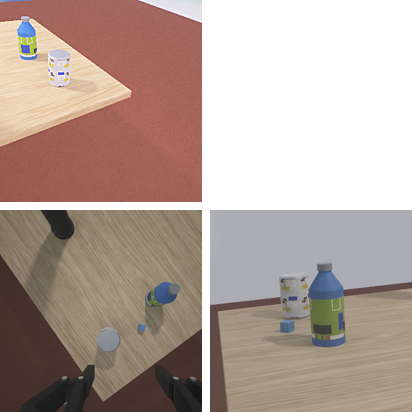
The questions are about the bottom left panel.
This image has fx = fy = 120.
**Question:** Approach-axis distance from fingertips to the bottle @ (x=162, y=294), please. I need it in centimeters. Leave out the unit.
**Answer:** 21.5

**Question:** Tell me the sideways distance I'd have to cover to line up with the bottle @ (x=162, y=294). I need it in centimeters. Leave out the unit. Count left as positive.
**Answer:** -13.2

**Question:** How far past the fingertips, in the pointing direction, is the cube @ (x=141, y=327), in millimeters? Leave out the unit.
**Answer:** 317

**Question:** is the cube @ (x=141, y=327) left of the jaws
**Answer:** No

